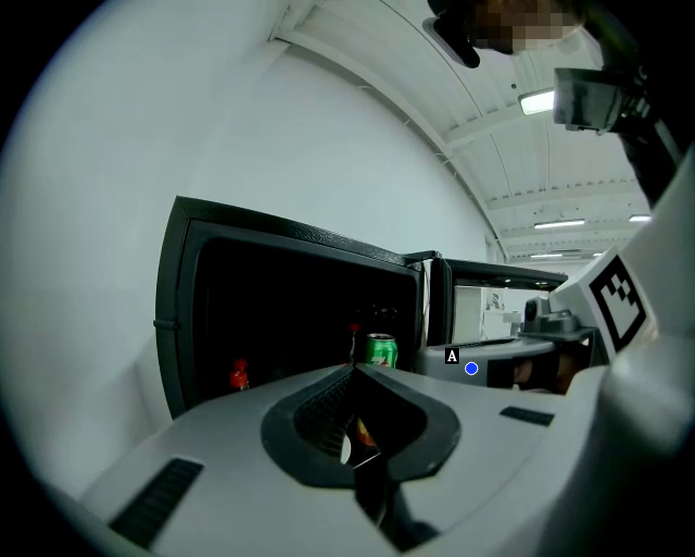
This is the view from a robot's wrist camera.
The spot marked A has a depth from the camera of 90 mm.
